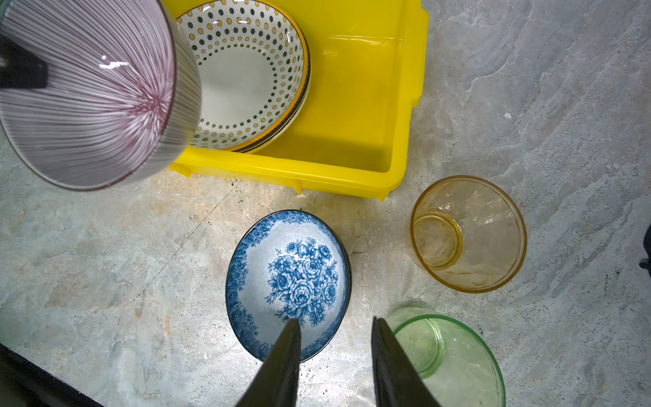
Query: I'm aiming for the plastic bin near (x=340, y=151): left or right from here?
1) right 2) left
Result: 1)
Query: Quick check: fingertips to the blue floral bowl near (x=288, y=278), along the approach axis, how far?
1) 41.2 centimetres 2) 22.2 centimetres 3) 11.9 centimetres 4) 6.4 centimetres
Result: 3)
Query: I'm aiming for the blue floral bowl near (x=288, y=278): left or right from here?
1) right 2) left
Result: 2)
Query: In the wrist cam, what up/down offset separates the end effector's pointing axis from the plastic bin near (x=340, y=151)?
Result: up: 0.8 centimetres
Query: Along the tool's pointing axis, how far past the tip is the plastic bin near (x=340, y=151)?
1) 13.8 centimetres 2) 22.4 centimetres
Result: 2)
